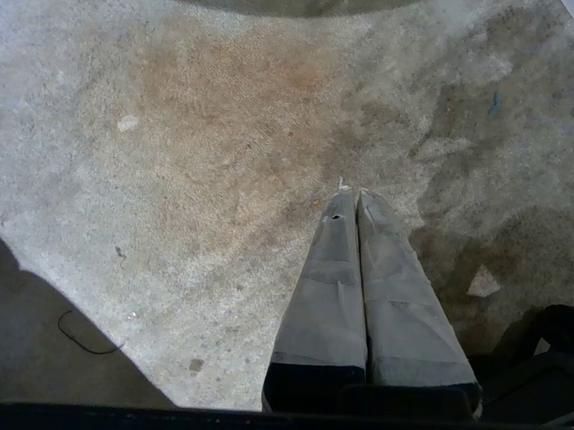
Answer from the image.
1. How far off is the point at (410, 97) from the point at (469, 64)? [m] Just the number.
0.079
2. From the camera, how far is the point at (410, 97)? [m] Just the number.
0.466
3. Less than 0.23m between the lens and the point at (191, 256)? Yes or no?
no
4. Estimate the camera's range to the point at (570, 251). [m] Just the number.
0.482
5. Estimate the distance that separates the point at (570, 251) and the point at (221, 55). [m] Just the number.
0.516
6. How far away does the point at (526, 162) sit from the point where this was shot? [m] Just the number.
0.467
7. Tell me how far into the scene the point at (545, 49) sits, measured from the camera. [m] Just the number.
0.440
